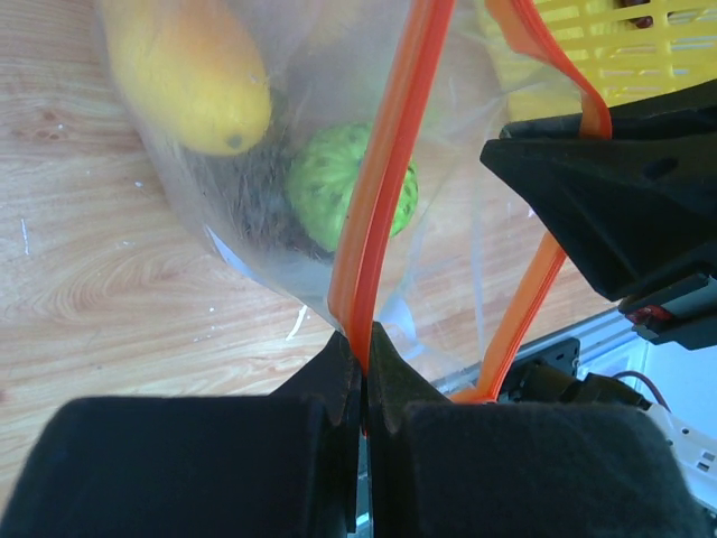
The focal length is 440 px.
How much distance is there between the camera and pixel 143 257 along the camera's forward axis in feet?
0.973

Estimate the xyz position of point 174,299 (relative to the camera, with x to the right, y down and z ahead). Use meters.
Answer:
(-0.138, 0.019, 0.314)

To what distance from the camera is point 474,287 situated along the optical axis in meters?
0.466

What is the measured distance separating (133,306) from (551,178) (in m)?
0.275

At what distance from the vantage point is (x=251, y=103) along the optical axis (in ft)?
1.017

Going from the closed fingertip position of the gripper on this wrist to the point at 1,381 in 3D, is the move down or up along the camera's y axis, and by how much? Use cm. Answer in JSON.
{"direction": "down", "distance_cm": 5.0}

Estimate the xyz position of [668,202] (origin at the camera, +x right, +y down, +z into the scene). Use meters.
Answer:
(0.090, -0.021, 0.129)

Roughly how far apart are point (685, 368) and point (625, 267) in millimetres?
703

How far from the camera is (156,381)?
321mm

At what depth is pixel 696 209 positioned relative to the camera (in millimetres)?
120

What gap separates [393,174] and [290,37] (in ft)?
0.802

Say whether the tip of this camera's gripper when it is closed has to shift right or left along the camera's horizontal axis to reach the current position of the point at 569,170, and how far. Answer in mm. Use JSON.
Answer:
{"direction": "right", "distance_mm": 71}

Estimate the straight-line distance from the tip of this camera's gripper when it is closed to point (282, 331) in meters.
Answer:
0.229

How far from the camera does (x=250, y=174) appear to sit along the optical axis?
12.61 inches

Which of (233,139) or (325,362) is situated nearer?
(325,362)

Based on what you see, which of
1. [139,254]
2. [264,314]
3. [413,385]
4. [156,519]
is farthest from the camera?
[264,314]

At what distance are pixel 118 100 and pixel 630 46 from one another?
33.2cm

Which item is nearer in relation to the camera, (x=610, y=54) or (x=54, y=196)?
(x=54, y=196)

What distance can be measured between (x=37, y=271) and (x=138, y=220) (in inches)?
2.59

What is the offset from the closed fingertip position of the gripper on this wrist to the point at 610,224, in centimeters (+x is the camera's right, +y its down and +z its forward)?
(8.7, -3.5, 0.3)

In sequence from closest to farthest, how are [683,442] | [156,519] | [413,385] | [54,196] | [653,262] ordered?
[156,519], [413,385], [653,262], [54,196], [683,442]

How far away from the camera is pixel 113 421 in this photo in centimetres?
3.3

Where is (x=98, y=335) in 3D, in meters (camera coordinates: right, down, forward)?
(-0.181, 0.042, 0.293)

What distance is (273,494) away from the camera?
30mm

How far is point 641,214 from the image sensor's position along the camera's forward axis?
140 mm

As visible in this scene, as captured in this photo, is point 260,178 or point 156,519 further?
point 260,178

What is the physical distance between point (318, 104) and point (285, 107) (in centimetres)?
2.8
